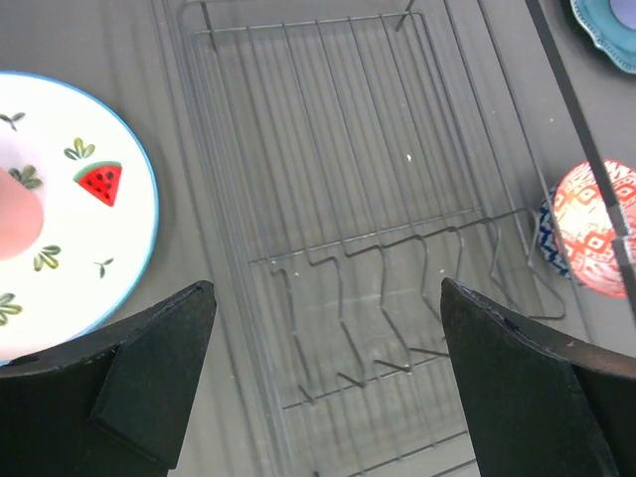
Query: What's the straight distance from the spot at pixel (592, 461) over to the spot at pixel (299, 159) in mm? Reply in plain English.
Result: My estimate is 295 millimeters.
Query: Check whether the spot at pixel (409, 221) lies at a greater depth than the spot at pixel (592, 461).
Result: yes
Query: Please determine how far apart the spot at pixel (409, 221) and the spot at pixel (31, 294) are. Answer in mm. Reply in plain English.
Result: roughly 296 millimeters
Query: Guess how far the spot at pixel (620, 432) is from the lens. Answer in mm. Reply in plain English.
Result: Roughly 58 millimeters.
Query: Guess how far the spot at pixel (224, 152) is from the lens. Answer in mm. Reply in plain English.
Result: That's 321 millimeters.
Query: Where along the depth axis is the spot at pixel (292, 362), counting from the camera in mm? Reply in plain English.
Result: The camera is 305 millimeters from the spot at pixel (292, 362).
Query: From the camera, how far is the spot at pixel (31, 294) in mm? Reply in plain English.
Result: I'd say 269 millimeters.
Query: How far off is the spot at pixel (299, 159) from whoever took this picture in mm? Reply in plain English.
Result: It's 333 millimeters away.
